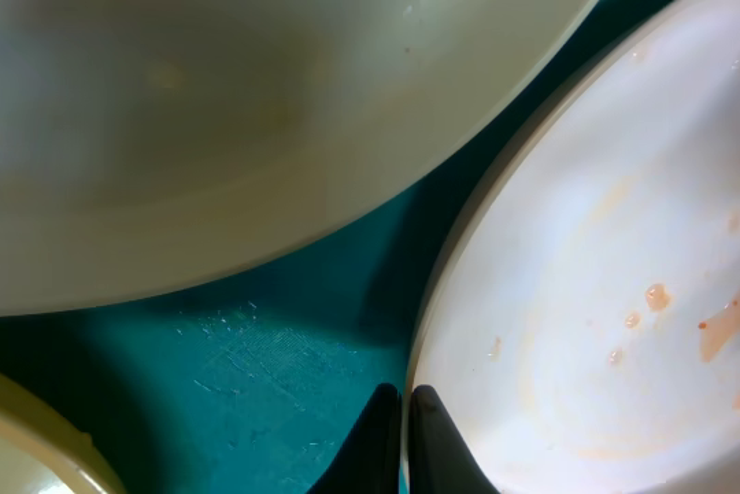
[request] Approach-axis distance from fingertips to the white plate at 663,191, please. [centimetres]
[reply] 3.4
[request] How far to the left or right of where the gripper is pointing is the white plate at 663,191? [centimetres]
[reply] 6.5 to the right
